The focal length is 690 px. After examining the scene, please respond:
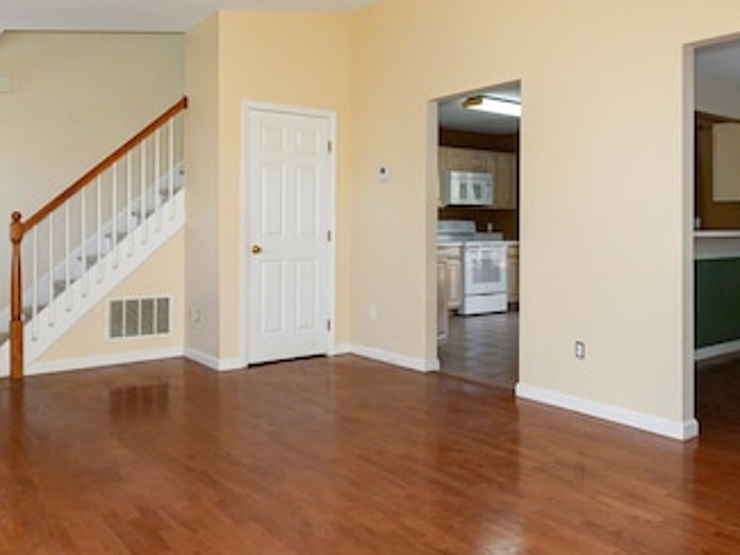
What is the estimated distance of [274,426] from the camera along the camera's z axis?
4.00m

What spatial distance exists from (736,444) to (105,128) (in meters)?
5.98

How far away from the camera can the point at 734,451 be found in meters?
3.58

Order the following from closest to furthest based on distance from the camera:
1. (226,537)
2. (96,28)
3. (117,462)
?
1. (226,537)
2. (117,462)
3. (96,28)

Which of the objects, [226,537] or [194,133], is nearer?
[226,537]

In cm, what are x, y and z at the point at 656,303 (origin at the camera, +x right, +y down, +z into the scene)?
(156, 13, 374)

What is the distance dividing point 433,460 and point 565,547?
0.98m

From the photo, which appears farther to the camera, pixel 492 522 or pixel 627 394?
pixel 627 394

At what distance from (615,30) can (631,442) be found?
7.46 ft

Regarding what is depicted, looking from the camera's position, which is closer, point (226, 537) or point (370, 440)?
point (226, 537)

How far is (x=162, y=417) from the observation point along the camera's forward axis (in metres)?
4.19

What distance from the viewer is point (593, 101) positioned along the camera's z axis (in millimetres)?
3975

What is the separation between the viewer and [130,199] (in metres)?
6.42

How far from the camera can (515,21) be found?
4.39 metres

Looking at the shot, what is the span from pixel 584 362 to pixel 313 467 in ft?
5.90

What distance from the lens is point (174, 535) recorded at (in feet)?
8.69

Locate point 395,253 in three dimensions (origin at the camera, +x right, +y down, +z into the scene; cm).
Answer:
(20, -21, 552)

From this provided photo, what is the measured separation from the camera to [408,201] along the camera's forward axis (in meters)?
5.35

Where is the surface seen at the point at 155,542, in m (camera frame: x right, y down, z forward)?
(-0.78, 0.96, 2.60)

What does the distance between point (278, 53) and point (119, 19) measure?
131 centimetres

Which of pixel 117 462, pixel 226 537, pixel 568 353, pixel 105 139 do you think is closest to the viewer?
pixel 226 537

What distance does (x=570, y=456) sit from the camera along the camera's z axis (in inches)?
137

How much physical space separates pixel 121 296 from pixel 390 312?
222 centimetres
